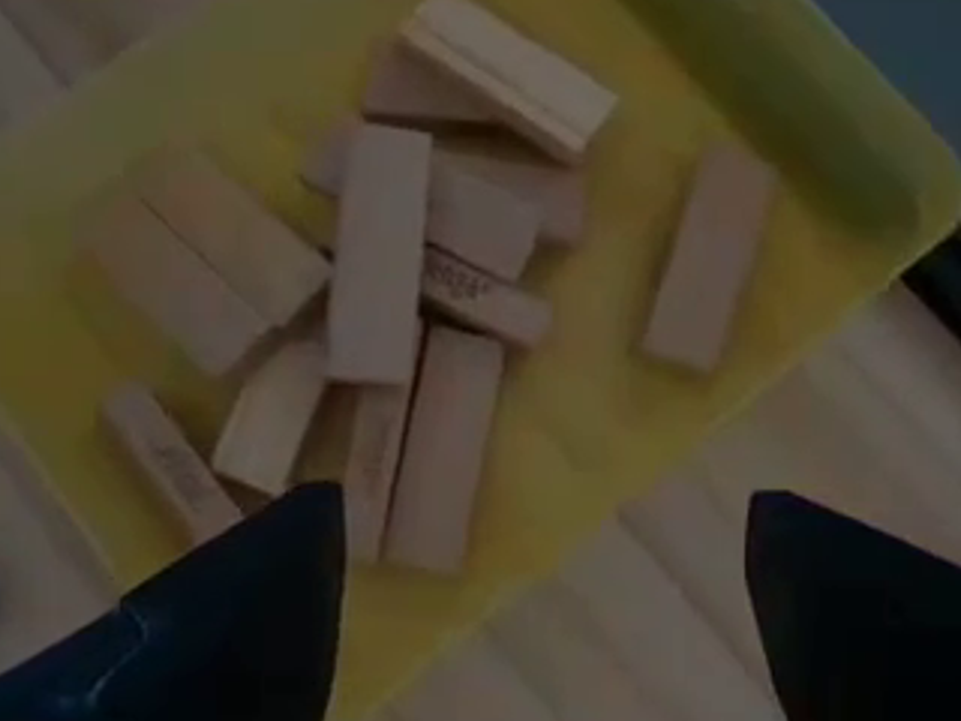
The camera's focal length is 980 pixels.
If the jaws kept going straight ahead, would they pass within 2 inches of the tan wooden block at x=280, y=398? No.
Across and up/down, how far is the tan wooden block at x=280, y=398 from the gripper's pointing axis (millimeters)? 68 millimeters left; 64 millimeters down.
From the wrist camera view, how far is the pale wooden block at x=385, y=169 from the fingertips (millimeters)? 203 millimeters.
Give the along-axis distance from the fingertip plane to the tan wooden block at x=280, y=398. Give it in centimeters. 18.5 centimeters.
